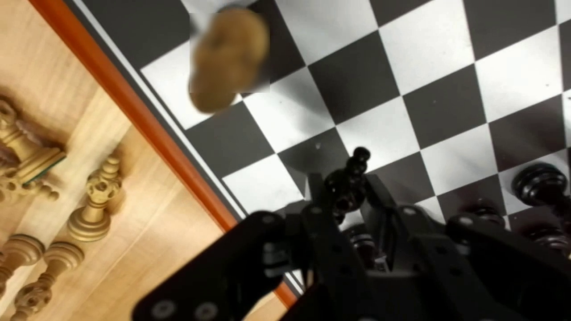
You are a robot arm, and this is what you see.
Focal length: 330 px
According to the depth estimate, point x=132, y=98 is 7.3 inches from the camera.
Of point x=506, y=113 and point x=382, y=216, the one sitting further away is point x=506, y=113.
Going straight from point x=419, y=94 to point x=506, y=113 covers 2.1 inches.
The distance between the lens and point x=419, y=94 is 7.0 inches.
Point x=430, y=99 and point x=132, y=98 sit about 6.5 inches from each other.
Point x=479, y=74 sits 6.7 inches from the camera.
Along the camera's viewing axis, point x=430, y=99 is 7.0 inches out.
